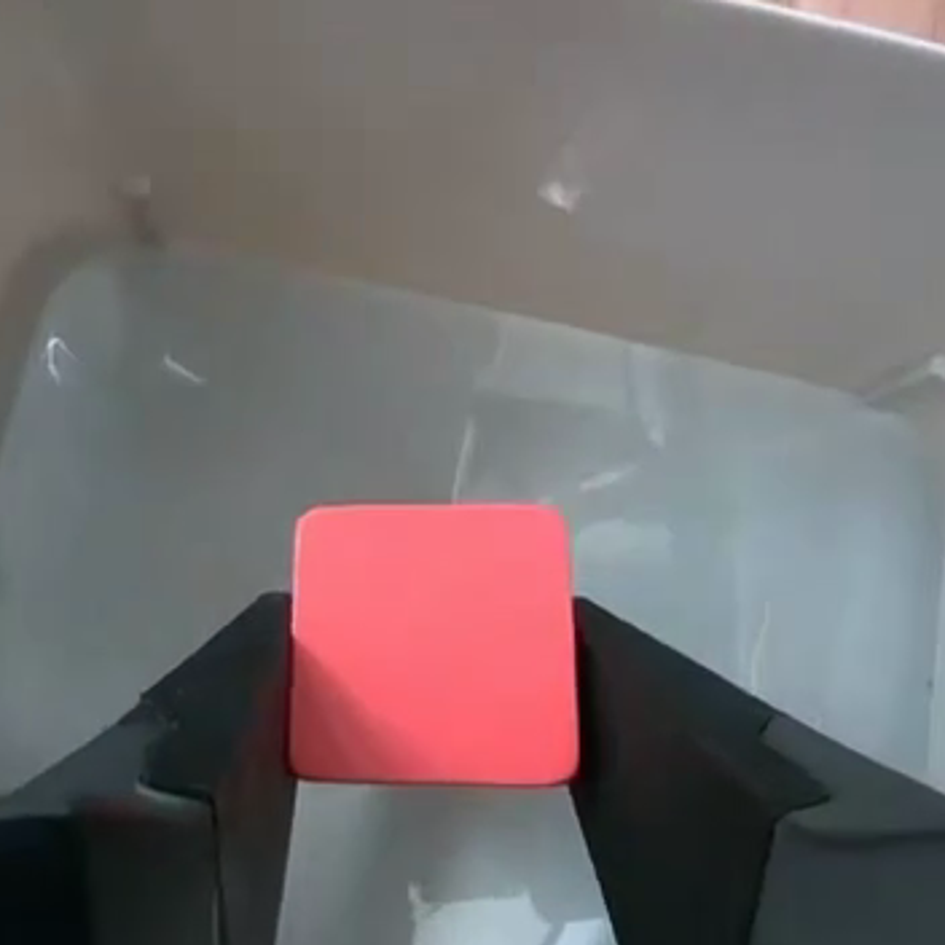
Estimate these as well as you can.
Figure out the distance from the fingertips to the red cube at pixel column 430, row 645. 1.8 cm
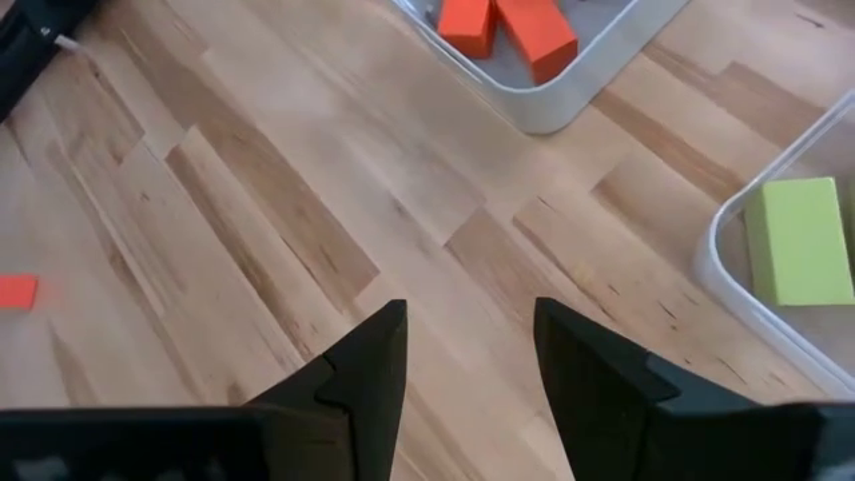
Figure out the distance from the fingertips to the bins at pixel column 537, row 104. 16.2 cm
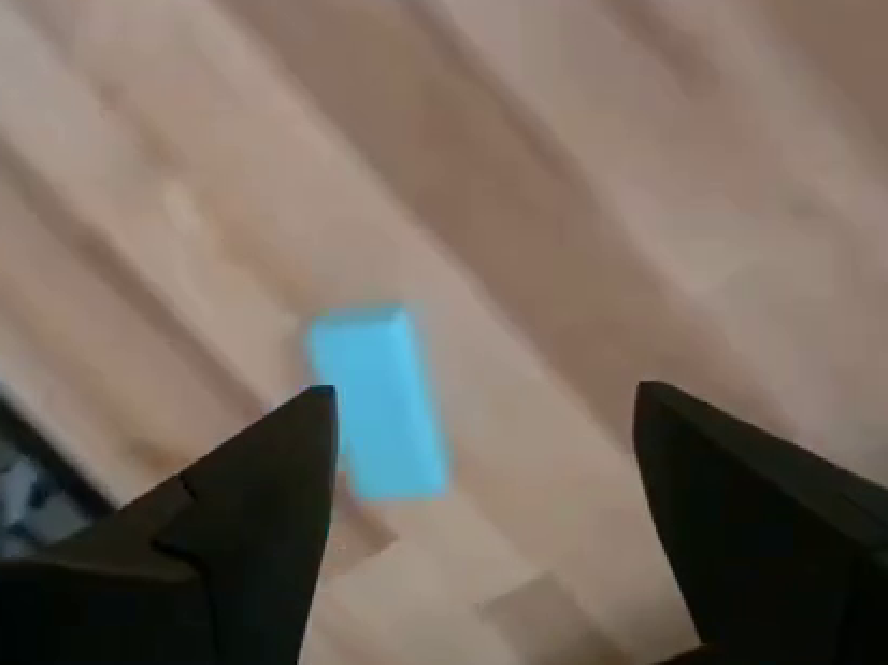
Figure out the distance from the fingertips to the short bar. 11.5 cm
